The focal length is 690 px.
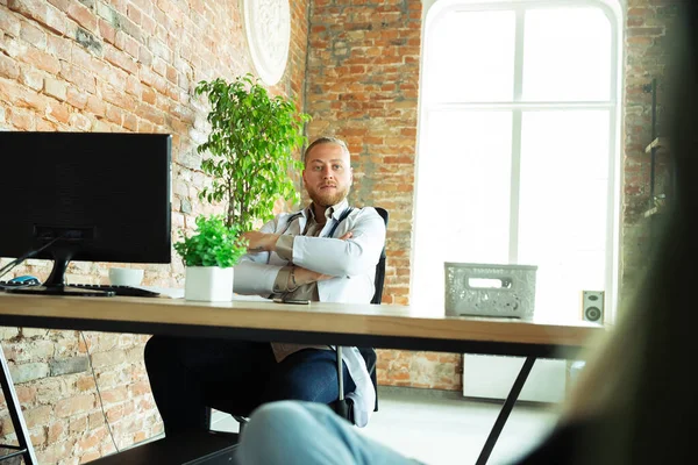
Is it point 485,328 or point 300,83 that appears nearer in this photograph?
point 485,328

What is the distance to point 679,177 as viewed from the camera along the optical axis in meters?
0.25

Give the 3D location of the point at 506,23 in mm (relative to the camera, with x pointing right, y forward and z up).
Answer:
(1371, 5977, 1816)

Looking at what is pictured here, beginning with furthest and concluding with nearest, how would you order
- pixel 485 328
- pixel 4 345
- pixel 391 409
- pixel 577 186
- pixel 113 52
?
pixel 577 186 > pixel 391 409 > pixel 113 52 > pixel 4 345 > pixel 485 328

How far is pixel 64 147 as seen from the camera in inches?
68.5

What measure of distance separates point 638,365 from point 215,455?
1523 mm

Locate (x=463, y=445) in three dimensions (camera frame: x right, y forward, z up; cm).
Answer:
(64, 385, -120)

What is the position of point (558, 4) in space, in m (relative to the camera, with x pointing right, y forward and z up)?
(1.79, 5.86, 1.95)

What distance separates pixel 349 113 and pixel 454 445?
3.02 meters

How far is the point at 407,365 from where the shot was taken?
5562mm

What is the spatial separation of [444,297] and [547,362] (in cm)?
446

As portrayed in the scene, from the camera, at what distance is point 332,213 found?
8.48ft

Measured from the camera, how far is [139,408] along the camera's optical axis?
340cm

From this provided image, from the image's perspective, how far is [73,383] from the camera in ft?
9.41

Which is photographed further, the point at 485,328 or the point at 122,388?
the point at 122,388

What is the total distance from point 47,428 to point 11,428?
0.18 meters

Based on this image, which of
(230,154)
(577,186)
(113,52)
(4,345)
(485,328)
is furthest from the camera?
(577,186)

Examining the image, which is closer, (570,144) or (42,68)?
(42,68)

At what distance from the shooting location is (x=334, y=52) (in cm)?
590

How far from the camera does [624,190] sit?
5477mm

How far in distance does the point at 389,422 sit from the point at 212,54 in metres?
2.56

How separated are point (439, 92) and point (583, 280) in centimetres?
203

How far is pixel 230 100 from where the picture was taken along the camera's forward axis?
12.6 ft
